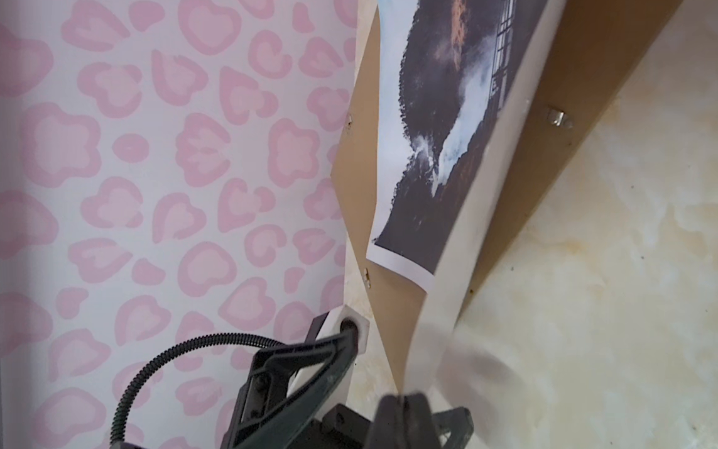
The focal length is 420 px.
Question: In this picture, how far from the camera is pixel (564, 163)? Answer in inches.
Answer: About 9.1 inches.

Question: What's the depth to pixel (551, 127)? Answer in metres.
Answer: 0.236 metres or so.

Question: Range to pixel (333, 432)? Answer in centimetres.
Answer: 29.7 centimetres or so.

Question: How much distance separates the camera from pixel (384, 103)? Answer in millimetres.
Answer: 416 millimetres or so.

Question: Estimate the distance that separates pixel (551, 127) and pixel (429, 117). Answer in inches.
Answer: Roughly 4.5 inches.

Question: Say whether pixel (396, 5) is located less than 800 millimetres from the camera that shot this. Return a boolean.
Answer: True

